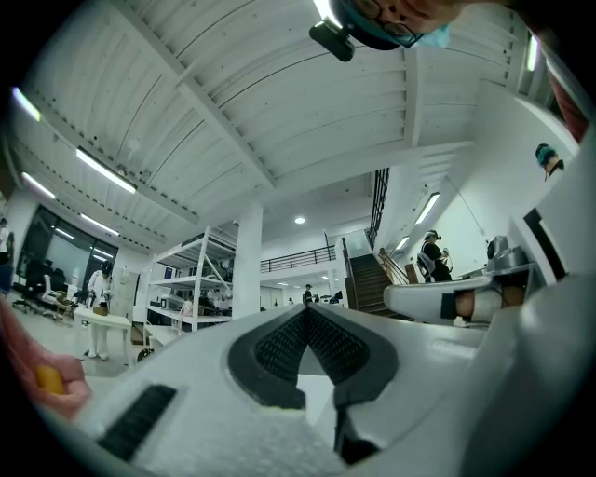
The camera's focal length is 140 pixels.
Out of the point at (201, 194) and the point at (205, 161), the one further from the camera is the point at (201, 194).
The depth of the point at (399, 174) is 2.13 metres.
Measured from the camera, the point at (319, 159) is 1.87 metres away.
The range from the camera to the point at (176, 256) is 1.86 metres.
The estimated depth of the point at (305, 172) from the camera is 1.96 metres.
A straight line from the point at (205, 161) to the point at (176, 256) would be 1.59 metres long.
The distance between the lens and the point at (203, 220) is 2.67 metres.
